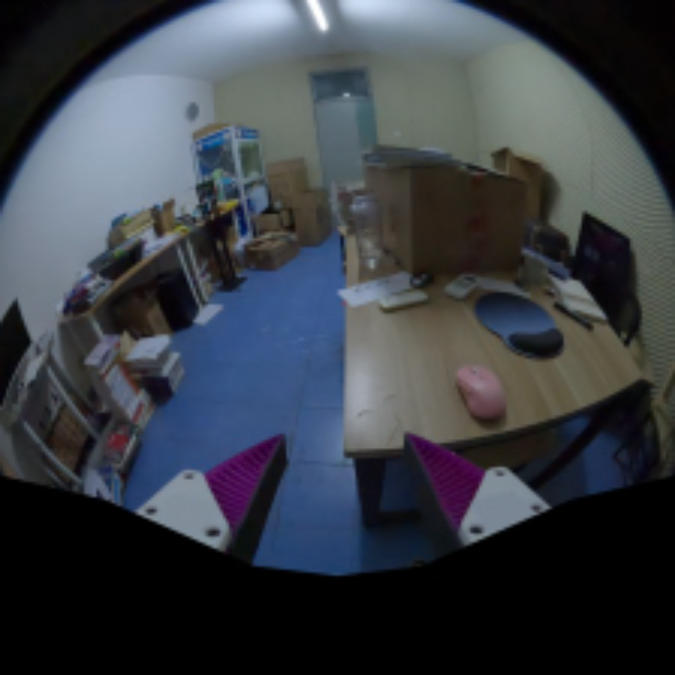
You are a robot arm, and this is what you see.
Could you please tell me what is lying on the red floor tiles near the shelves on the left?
The floor is actually blue rather than red, and there are stacks of books and papers on it near the left side.
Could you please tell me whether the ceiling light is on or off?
It is on.
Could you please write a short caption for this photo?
A cluttered office with a wooden desk, cardboard boxes and a blue floor, seen from above a two-fingered gripper.
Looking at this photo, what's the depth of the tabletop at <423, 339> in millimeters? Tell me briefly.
Roughly 497 mm.
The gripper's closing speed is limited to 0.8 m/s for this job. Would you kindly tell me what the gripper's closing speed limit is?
0.8 m/s
